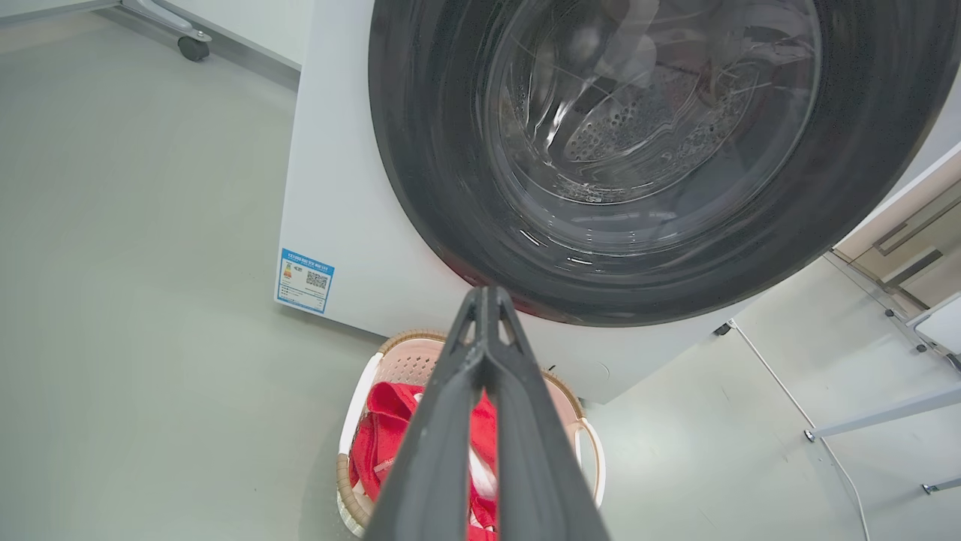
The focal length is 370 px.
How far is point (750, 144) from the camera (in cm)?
35.9
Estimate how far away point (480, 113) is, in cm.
33.9
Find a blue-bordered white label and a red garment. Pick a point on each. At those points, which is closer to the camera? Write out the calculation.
Blue-bordered white label: pixel (305, 273), depth ≈ 51.0 cm
Red garment: pixel (392, 403), depth ≈ 44.9 cm
Comparison: 44.9 < 51.0
Closer to the camera: red garment
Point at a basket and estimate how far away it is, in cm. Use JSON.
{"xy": [402, 361], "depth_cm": 48.8}
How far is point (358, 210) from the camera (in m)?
0.426
